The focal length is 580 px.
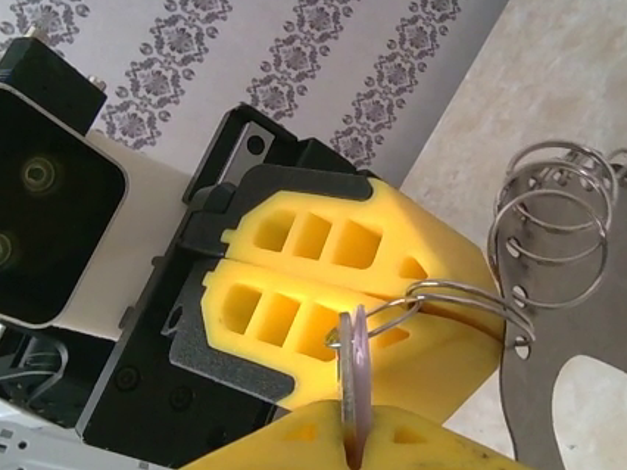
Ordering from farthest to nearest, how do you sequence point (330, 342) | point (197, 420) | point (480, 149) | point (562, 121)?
point (480, 149) > point (562, 121) > point (197, 420) > point (330, 342)

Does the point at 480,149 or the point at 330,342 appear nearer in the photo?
the point at 330,342

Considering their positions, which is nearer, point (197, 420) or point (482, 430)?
point (197, 420)

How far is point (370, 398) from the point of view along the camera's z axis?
82 millimetres

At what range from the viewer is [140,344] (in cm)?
14.7

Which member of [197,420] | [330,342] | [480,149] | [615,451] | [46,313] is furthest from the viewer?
[480,149]

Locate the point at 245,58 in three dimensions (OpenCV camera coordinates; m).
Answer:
(-0.086, -0.226, 0.739)

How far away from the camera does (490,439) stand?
0.463 metres

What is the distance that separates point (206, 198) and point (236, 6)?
634 mm

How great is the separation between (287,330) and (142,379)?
0.047 m

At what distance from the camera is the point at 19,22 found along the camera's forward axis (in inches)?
25.98

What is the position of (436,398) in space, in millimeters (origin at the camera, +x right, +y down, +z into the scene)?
(23, 31, 109)

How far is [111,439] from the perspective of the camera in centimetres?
14.3

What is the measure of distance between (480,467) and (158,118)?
28.10 inches

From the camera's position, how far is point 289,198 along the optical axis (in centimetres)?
13.4

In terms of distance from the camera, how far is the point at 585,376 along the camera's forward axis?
1.358 feet

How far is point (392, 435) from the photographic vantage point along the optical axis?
3.21 inches

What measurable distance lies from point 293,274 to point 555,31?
632 mm

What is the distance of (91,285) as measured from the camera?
15.1 centimetres

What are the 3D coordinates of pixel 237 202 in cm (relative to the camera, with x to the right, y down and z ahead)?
(-1.8, -0.8, 14.4)

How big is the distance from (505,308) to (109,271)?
0.101 m

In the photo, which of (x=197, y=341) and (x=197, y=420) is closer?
(x=197, y=341)

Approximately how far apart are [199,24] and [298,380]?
680 millimetres
